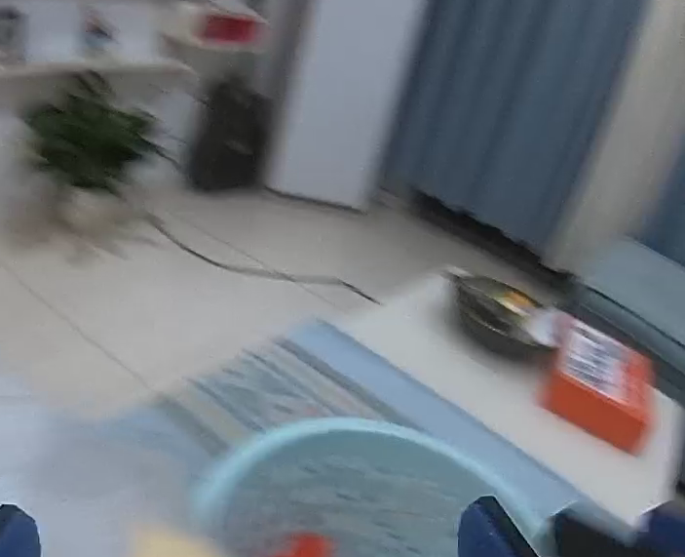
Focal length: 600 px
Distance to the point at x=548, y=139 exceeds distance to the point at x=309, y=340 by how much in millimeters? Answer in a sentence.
Relative to the camera, the point at x=548, y=139 is deeper than the point at x=309, y=340 by 1554 millimeters.
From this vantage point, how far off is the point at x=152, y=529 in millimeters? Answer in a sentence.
The camera sees the point at x=152, y=529 at a depth of 207 millimeters.
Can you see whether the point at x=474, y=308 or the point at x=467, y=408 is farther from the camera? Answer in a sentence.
Between the point at x=474, y=308 and the point at x=467, y=408, the object deeper in the scene is the point at x=474, y=308.
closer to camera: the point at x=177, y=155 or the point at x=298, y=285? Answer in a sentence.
Of the point at x=298, y=285 and the point at x=177, y=155, the one nearer the lens is the point at x=298, y=285.
